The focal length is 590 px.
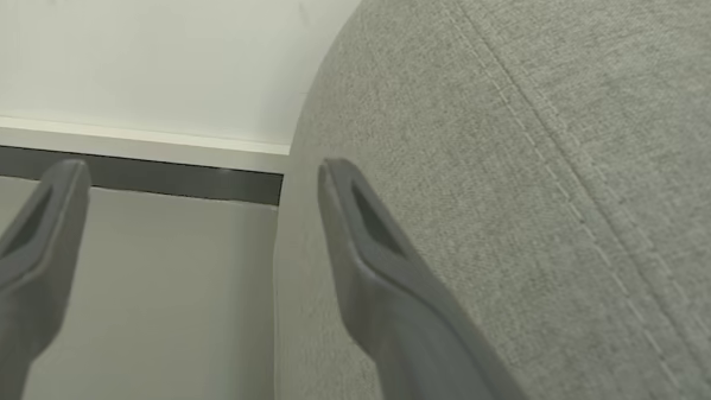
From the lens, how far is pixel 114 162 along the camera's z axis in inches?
19.14

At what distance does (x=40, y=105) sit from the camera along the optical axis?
17.54 inches

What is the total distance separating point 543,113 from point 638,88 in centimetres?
2.1

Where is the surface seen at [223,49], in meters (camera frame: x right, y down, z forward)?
(-0.102, -0.118, 0.436)

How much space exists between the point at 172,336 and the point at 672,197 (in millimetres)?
374

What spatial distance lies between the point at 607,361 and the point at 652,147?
0.048m

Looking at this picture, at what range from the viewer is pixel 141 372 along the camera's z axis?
39.9 centimetres

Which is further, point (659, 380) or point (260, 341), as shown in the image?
point (260, 341)

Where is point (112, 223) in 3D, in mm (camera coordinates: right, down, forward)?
(-215, 23, 483)

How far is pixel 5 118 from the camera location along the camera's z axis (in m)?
0.446

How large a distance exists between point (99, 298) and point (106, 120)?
0.152 meters

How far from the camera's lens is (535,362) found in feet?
0.399

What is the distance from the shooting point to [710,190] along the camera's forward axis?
12.4 cm

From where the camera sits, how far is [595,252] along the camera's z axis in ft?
0.412

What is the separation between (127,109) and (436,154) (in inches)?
14.30

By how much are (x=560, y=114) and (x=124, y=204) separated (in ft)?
1.425

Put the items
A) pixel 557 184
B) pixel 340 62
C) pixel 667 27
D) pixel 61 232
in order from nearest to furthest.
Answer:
pixel 61 232
pixel 557 184
pixel 667 27
pixel 340 62

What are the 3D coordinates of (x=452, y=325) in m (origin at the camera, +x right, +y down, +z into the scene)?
(0.012, 0.016, 0.079)

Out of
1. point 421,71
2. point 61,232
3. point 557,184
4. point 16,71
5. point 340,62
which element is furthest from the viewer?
point 16,71

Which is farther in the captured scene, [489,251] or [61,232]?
[489,251]

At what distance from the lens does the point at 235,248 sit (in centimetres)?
49.7

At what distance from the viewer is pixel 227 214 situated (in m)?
0.522

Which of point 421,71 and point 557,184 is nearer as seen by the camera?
point 557,184
